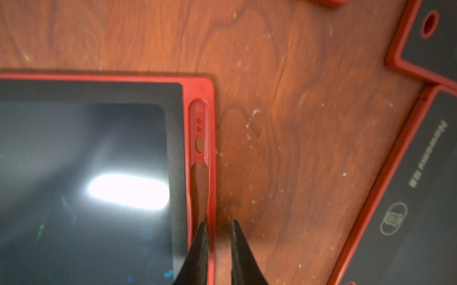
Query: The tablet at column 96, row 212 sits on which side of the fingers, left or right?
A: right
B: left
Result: B
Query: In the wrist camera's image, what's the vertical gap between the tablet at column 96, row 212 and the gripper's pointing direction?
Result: up 0.017 m
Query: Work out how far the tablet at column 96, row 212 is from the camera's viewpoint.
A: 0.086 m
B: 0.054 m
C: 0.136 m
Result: A
